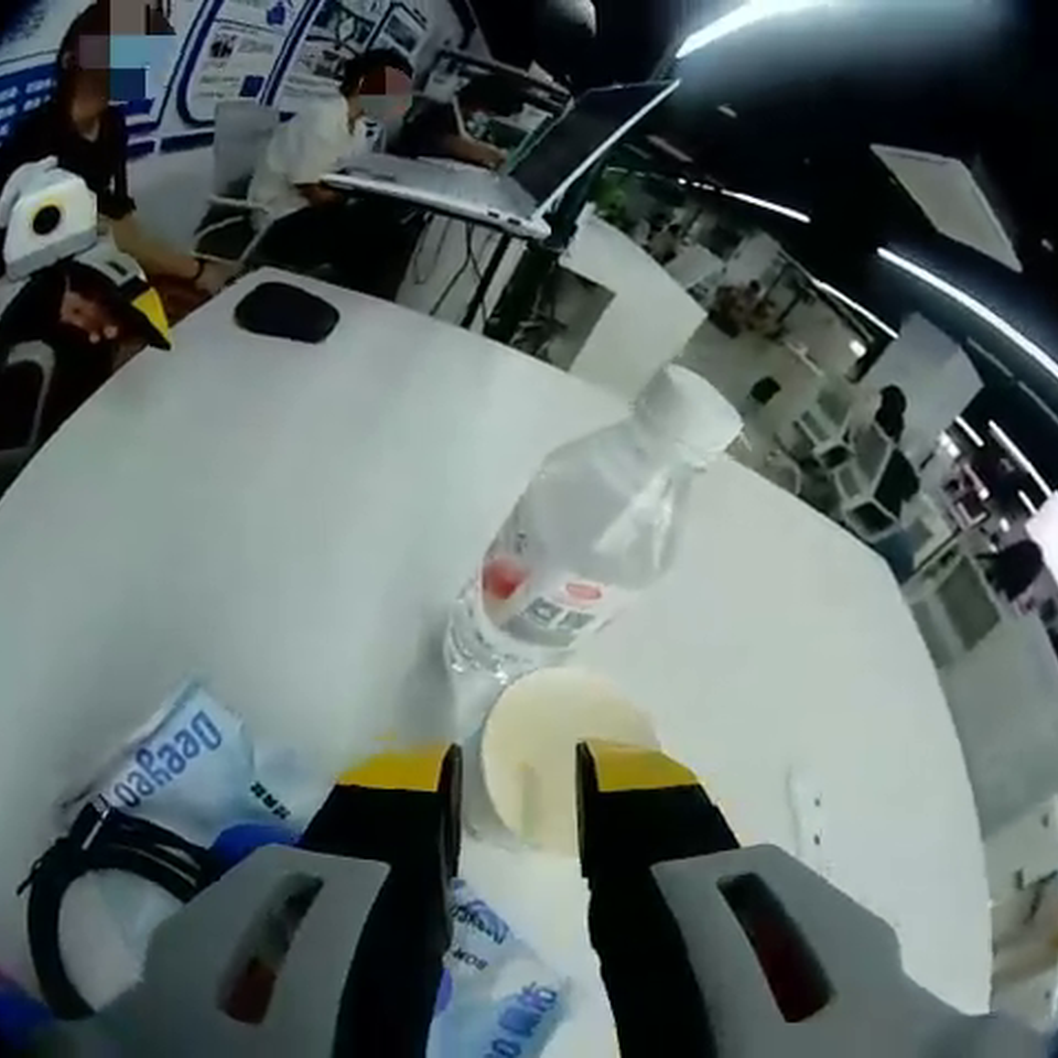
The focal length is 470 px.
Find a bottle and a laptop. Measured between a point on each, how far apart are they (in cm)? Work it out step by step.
Bottle: at (587, 538), depth ≈ 15.5 cm
Laptop: at (514, 199), depth ≈ 48.4 cm
Gap in the image plane ≈ 43.0 cm
Depth gap = 48.4 - 15.5 = 32.9 cm
Total distance = sqrt(gap in the image plane^2 + depth gap^2) = sqrt(43.0^2 + 32.9^2) = 54.1 cm
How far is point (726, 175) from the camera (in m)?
3.460
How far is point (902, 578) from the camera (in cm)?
232.5
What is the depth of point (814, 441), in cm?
286.0
